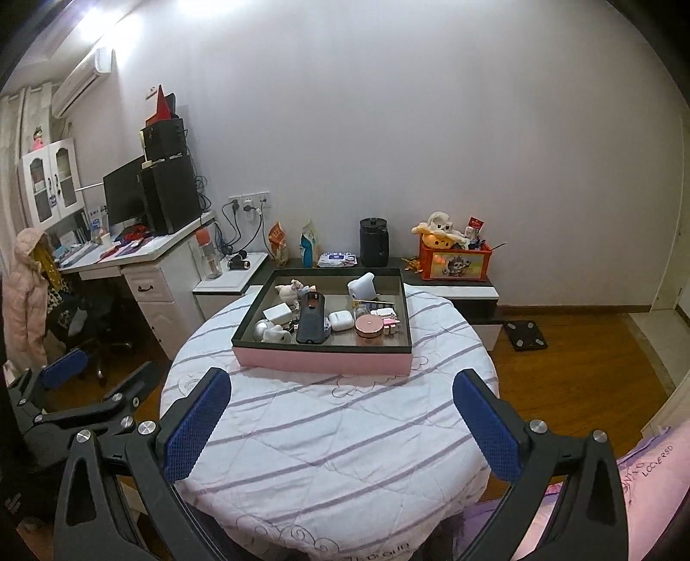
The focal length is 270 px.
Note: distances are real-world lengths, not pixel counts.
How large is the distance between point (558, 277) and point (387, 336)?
1.60 meters

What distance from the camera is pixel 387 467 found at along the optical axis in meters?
0.26

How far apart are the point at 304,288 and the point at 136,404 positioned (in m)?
0.44

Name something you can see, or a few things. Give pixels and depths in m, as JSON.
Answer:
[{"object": "rose-gold round compact", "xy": [369, 329], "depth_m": 0.397}, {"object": "black case", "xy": [312, 324], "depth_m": 0.438}]

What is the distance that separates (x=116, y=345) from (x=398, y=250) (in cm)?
201.4

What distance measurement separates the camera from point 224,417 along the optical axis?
1.090 feet

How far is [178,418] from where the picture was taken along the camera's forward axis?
7.1cm

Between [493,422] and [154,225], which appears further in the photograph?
[154,225]

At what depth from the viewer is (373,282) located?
0.56 metres

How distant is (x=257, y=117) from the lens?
105.8cm

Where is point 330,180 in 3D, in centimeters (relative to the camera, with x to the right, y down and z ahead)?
(-4.5, -56.5, 121.6)

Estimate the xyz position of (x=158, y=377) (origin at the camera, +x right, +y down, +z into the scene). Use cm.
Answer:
(-12.0, 5.4, 14.0)

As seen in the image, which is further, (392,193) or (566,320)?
(566,320)

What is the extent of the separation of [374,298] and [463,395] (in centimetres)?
44.4

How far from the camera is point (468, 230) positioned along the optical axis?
1.20 m

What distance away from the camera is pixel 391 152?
110.2 cm

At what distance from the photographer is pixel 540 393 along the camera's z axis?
0.99m

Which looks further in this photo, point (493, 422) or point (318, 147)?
point (318, 147)
